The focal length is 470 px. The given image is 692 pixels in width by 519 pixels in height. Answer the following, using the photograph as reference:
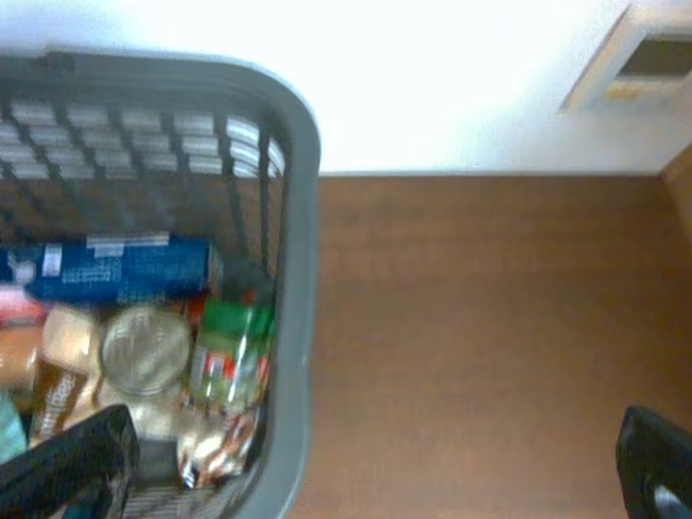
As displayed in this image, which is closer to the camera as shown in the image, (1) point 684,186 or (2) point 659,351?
(2) point 659,351

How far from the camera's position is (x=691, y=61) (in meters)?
0.438

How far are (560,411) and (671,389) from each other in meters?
0.147

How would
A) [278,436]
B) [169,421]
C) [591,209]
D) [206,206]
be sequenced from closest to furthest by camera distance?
[278,436]
[169,421]
[206,206]
[591,209]

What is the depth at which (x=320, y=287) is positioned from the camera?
0.553 metres

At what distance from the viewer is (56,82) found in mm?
320

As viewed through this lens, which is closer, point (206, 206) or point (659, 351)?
point (206, 206)

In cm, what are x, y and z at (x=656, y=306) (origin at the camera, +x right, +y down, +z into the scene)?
(39.7, 6.0, 56.7)

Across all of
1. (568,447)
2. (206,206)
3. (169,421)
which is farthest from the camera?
(568,447)

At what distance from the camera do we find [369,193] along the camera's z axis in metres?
0.608

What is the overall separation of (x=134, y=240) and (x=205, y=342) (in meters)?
0.125

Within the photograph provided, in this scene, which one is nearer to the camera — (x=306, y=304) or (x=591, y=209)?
(x=306, y=304)

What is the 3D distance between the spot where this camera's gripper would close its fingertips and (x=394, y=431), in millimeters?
426

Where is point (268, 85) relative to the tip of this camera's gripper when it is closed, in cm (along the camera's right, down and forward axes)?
(-5.7, -14.8, 21.5)

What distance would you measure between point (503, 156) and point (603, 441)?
0.360 metres

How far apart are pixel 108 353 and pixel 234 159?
0.199 meters

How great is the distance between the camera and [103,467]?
8.7cm

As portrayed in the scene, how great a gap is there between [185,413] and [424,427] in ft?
0.792

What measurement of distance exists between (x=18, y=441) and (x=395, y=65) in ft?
1.557

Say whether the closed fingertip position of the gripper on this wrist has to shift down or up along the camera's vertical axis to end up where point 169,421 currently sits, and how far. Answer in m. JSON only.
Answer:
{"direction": "down", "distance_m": 0.105}

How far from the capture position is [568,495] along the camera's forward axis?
474 mm

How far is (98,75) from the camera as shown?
0.317m

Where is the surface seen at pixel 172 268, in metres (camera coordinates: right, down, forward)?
(-0.159, 0.009, 0.444)

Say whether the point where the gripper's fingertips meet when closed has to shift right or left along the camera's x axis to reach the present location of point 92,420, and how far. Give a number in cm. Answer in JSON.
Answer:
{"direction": "left", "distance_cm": 5.2}

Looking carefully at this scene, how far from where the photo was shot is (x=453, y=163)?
0.605m

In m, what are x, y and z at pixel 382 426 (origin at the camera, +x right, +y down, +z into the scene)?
(0.040, 0.176, 0.494)

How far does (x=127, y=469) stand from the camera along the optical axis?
95mm
